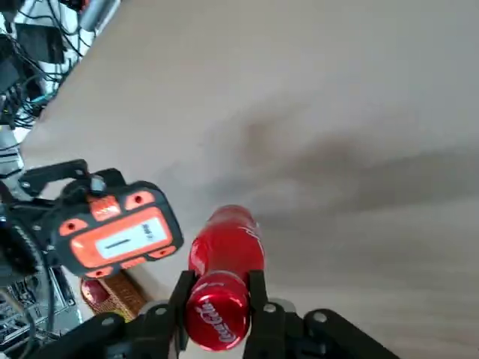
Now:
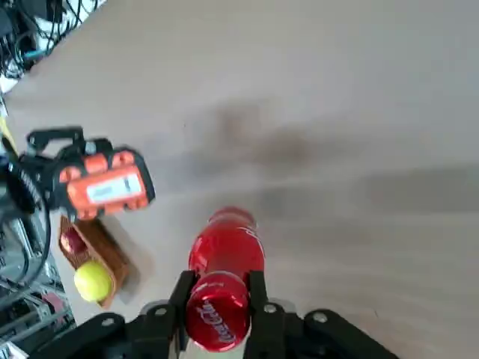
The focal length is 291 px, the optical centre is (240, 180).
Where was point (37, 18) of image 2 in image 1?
[40, 62]
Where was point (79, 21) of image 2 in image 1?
[80, 56]
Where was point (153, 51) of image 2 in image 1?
[157, 71]
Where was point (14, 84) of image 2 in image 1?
[26, 133]
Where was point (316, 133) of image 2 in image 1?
[365, 130]
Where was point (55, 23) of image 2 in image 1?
[58, 64]
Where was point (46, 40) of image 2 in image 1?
[51, 83]
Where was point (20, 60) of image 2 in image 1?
[29, 108]
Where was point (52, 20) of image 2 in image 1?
[55, 62]
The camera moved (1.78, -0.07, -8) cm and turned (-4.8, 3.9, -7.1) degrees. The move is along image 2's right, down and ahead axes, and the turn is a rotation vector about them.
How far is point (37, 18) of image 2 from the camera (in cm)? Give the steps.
Match in image 1: (40, 62)
Lens distortion: small
Corrected for the turn = (40, 62) rotated by (4.8, -3.9, 7.1) degrees = (19, -2)
Parallax in y = -2 - 18 = -20 px
Pixels from centre = -2 - 180 = -182 px
Depth = (focal length × move down - pixels from centre × move ahead) / parallax = (291 × (-0.07) - (-182) × (-8)) / (-20) = (-20.37 - 1456) / (-20) = -1476.37 / (-20) = 73.8 cm
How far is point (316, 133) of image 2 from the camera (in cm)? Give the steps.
Match in image 1: (365, 130)
Lens distortion: small
Corrected for the turn = (365, 130) rotated by (4.8, -3.9, 7.1) degrees = (351, 121)
Parallax in x = 351 - 316 = 35 px
Pixels from centre = 351 - 240 = 111 px
Depth = (focal length × move right - pixels from centre × move ahead) / parallax = (291 × 1.78 - 111 × (-8)) / 35 = (517.98 - (-888)) / 35 = 1405.98 / 35 = 40.2 cm
